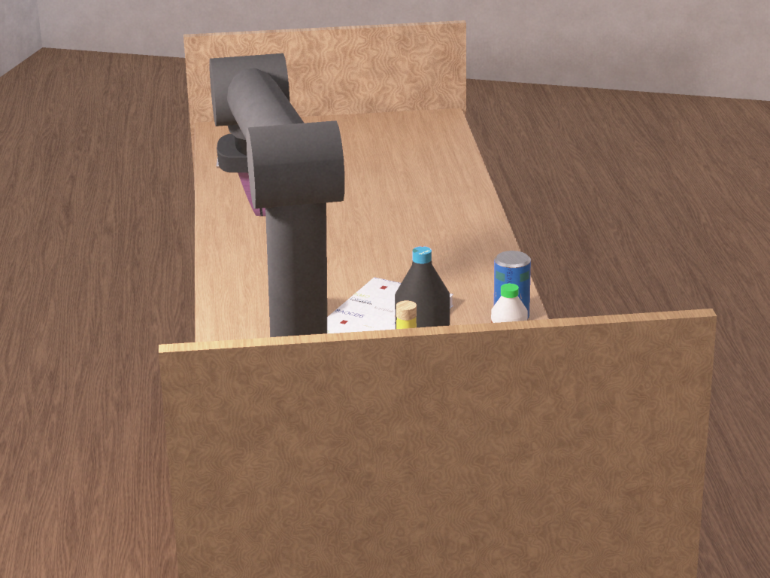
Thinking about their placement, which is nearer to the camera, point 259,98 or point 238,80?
point 259,98

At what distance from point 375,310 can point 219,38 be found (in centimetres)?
113.2

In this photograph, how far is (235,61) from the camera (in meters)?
2.610

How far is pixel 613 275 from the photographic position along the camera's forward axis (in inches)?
186.34

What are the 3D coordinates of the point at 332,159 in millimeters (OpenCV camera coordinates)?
(-67, -165, 2140)

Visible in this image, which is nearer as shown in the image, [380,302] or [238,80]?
[238,80]

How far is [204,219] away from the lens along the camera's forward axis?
138.27 inches

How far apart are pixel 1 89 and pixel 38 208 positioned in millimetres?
1167

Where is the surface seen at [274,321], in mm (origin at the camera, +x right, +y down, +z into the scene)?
(-153, 45, 2315)

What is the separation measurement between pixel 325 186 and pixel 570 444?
45.2cm

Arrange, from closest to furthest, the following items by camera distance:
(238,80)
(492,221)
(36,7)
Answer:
(238,80) → (492,221) → (36,7)

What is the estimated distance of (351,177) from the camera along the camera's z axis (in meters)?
3.701

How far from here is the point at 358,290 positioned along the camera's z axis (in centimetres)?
314.4

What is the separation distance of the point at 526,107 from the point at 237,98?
3.554 metres

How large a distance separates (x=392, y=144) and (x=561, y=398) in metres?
1.891

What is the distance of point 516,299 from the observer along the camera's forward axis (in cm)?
286.6

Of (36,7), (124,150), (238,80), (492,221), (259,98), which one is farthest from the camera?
(36,7)

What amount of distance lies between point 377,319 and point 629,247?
2.007 meters

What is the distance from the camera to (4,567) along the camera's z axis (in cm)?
354.2

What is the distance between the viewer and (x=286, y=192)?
2.147 metres

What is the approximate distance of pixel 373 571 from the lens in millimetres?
2133

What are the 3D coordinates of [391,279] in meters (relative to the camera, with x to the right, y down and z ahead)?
(0.012, -0.018, 3.240)

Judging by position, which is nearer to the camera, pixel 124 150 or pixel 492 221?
pixel 492 221
